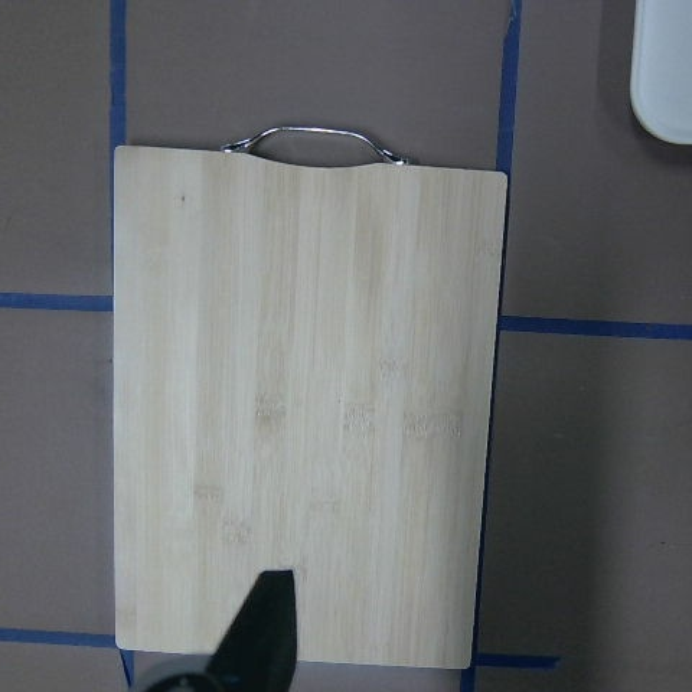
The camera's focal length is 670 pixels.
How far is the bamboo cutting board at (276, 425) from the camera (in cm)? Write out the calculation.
Real size ≈ 24.3 cm
Endpoints: (113, 416), (487, 437)
Apparent size = √((487 - 113)² + (437 - 416)²) = 375 px
Distance = focal length · real size / apparent size = 670 · 24.3 / 375 = 43.4 cm
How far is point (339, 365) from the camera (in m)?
0.428
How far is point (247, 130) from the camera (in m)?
0.419
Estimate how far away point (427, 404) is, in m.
0.432
